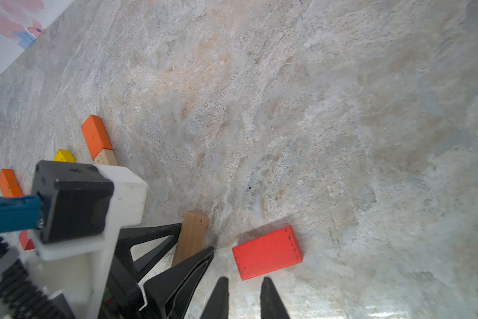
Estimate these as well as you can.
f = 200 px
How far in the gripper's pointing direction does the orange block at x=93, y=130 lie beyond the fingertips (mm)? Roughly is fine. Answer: 223mm
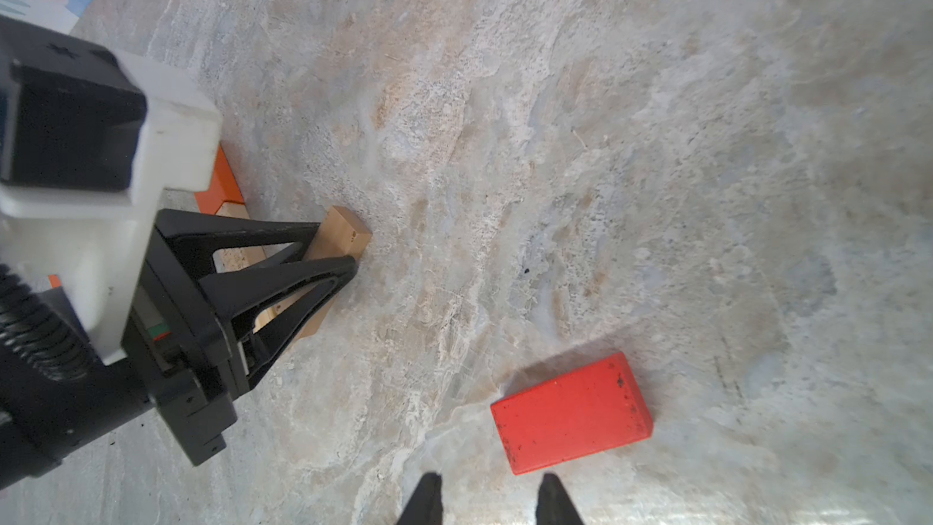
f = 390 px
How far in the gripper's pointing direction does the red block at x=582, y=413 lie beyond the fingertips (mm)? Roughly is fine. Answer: 55mm
